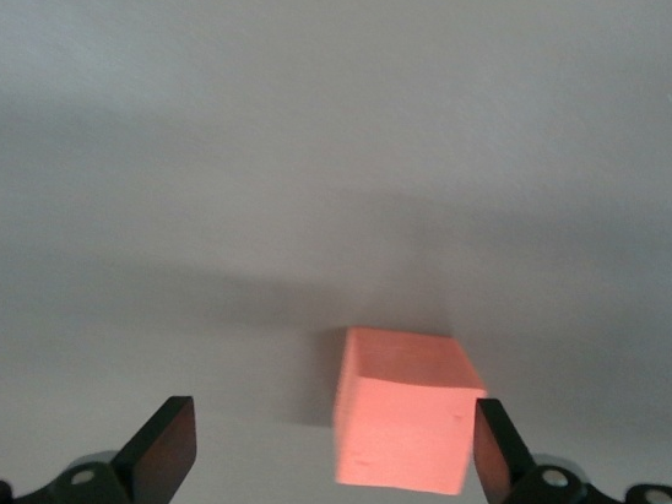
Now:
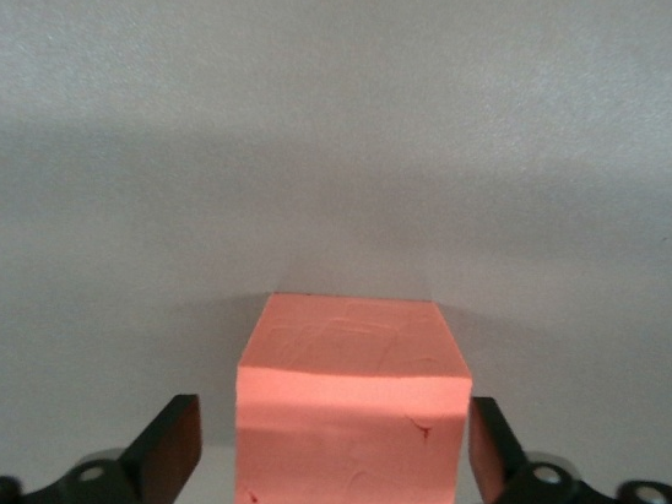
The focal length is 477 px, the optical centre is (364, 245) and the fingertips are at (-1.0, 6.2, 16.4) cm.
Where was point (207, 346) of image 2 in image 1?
[313, 364]
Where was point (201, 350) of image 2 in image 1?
[309, 366]
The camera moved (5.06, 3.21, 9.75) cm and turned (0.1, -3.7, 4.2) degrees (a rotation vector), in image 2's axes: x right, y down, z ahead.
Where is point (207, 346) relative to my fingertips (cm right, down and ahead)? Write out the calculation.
Same point in image 1: (313, 364)
Lens distortion: small
With the camera's turn undone = (313, 364) rotated by (-0.1, 3.7, -4.2) degrees = (353, 367)
Shift in x = 353 - 207 = 146 px
Pixels from centre = 353 - 364 = -11 px
Depth = (focal length × move right - pixels from centre × move ahead) / shift = (477 × 5.06 - (-11) × 9.75) / 146 = (2413.62 - (-107.25)) / 146 = 2520.87 / 146 = 17.3 cm
Right of the camera = (x - centre x) × depth / focal length = (207 - 364) × 17.3 / 477 = -5.7 cm
Down from the camera = (y - centre y) × depth / focal length = (346 - 245) × 17.3 / 477 = 3.7 cm
Offset = (right, down, depth) - fingertips = (-5.7, 3.7, 17.3) - (-1.0, 6.2, 16.4) = (-4.7, -2.5, 0.9) cm
Between the fingers? no
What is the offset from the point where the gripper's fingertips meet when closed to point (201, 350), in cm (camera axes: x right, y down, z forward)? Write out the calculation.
Same point in image 1: (309, 366)
Lens distortion: small
With the camera's turn undone = (309, 366) rotated by (-0.1, 3.7, -4.2) degrees = (349, 369)
Shift in x = 349 - 201 = 148 px
Pixels from centre = 349 - 364 = -15 px
Depth = (focal length × move right - pixels from centre × move ahead) / shift = (477 × 5.06 - (-15) × 9.75) / 148 = (2413.62 - (-146.25)) / 148 = 2559.87 / 148 = 17.3 cm
Right of the camera = (x - centre x) × depth / focal length = (201 - 364) × 17.3 / 477 = -5.9 cm
Down from the camera = (y - centre y) × depth / focal length = (350 - 245) × 17.3 / 477 = 3.8 cm
Offset = (right, down, depth) - fingertips = (-5.9, 3.8, 17.3) - (-1.0, 6.2, 16.4) = (-4.9, -2.4, 0.9) cm
Between the fingers? no
